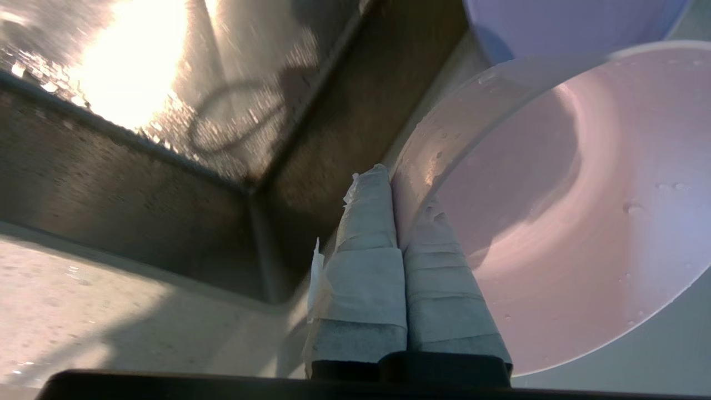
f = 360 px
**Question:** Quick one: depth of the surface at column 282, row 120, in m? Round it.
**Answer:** 0.44

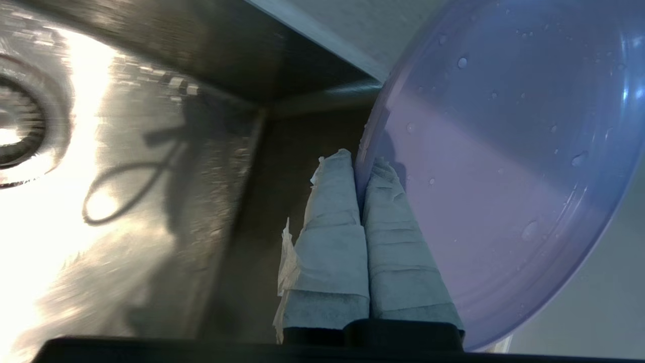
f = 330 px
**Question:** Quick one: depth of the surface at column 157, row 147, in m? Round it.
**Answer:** 0.36

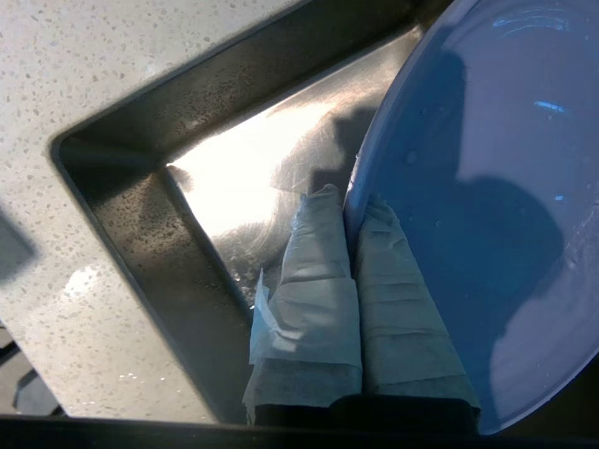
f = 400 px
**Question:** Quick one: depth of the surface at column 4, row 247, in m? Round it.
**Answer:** 0.30

